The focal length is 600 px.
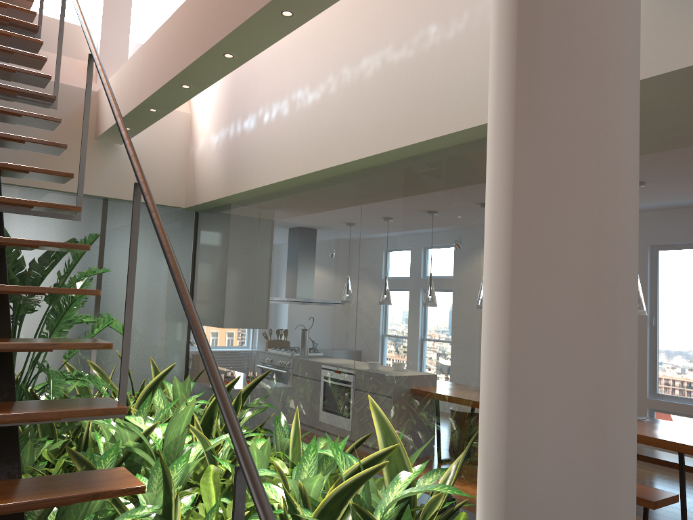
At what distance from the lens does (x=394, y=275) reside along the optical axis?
305 cm

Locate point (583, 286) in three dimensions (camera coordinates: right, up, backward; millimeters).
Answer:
(471, -52, -1191)

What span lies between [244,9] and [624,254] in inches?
79.6

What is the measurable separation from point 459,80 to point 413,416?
1.55m

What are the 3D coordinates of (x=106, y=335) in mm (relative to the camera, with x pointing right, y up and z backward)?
(-1914, -602, -4788)

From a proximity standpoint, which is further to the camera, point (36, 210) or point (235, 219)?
point (235, 219)

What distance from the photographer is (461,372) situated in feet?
8.64

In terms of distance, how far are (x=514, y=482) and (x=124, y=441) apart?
7.03 feet

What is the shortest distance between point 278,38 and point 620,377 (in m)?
2.17

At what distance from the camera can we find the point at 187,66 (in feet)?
10.3

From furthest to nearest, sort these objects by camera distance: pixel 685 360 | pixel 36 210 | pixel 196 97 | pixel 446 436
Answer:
pixel 685 360 > pixel 196 97 > pixel 446 436 > pixel 36 210

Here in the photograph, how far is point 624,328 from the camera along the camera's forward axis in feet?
3.98

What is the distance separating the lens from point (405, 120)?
2.86 meters

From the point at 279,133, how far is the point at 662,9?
243 cm

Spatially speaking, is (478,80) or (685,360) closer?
(478,80)

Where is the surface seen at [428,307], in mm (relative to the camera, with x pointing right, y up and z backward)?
(385, -225, -2836)

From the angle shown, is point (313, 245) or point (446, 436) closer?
point (446, 436)

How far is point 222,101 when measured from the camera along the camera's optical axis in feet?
15.2

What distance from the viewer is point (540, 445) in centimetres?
119

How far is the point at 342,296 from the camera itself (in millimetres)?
3404

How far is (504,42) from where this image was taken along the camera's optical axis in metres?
1.33

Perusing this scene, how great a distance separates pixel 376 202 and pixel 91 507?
6.34 feet

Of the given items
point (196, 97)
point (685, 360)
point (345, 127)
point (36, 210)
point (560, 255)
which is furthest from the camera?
point (685, 360)
